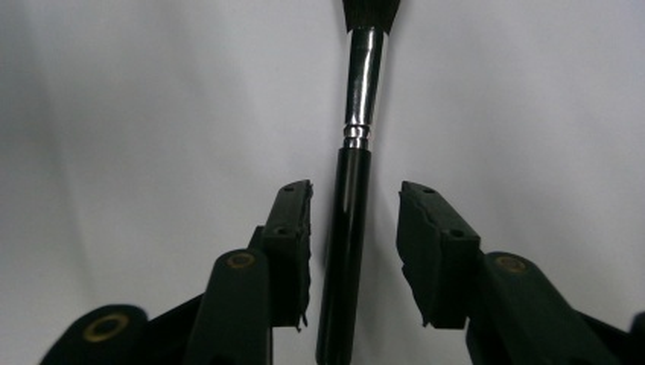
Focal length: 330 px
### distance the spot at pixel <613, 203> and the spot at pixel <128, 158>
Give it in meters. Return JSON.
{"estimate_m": 0.185}

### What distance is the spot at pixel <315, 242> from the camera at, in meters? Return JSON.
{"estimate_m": 0.113}

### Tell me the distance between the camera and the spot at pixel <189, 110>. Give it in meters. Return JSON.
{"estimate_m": 0.135}

